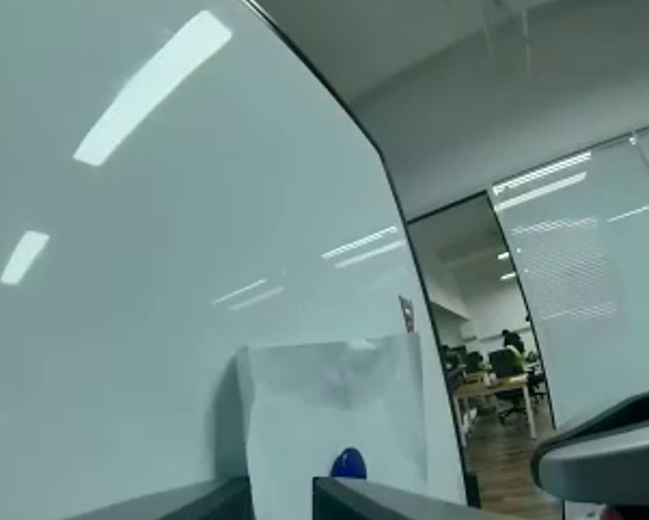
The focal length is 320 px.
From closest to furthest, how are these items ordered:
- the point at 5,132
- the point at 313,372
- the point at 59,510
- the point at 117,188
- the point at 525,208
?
the point at 59,510
the point at 5,132
the point at 117,188
the point at 313,372
the point at 525,208

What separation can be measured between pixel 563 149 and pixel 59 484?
291.5cm

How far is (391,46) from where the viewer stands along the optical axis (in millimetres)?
2478

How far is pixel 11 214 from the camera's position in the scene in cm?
6.2

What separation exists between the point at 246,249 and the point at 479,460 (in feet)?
11.984

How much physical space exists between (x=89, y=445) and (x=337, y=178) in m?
0.292

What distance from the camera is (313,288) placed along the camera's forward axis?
18.9cm

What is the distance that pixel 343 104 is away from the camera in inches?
18.88

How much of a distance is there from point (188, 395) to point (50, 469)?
1.81 inches

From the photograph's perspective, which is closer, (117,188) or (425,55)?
(117,188)

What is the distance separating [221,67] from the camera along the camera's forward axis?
0.627 feet

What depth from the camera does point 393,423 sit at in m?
0.219

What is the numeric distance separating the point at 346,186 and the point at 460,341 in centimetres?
281.3

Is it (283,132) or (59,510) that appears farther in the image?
(283,132)

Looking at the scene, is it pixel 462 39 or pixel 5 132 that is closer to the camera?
pixel 5 132

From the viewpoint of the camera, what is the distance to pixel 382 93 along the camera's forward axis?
291.7 centimetres

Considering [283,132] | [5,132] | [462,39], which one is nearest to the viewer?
[5,132]

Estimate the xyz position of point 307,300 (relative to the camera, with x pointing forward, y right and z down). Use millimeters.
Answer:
(178, -9, 22)

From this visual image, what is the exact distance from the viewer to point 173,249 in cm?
10.8

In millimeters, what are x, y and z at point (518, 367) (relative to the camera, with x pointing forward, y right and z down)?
(2464, 1654, 846)

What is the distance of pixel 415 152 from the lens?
8.904ft

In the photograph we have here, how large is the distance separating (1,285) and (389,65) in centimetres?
316.0

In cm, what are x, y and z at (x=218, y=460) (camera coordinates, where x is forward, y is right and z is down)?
(8.9, -3.4, 6.4)
